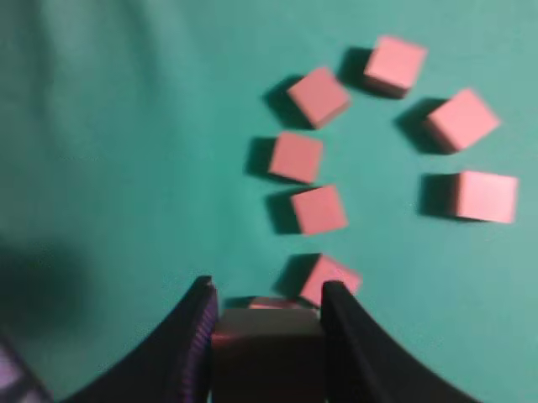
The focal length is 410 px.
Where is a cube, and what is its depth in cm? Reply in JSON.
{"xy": [268, 352], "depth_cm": 10.2}
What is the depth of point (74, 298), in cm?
33.9
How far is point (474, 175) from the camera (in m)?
0.269
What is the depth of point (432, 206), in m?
0.293
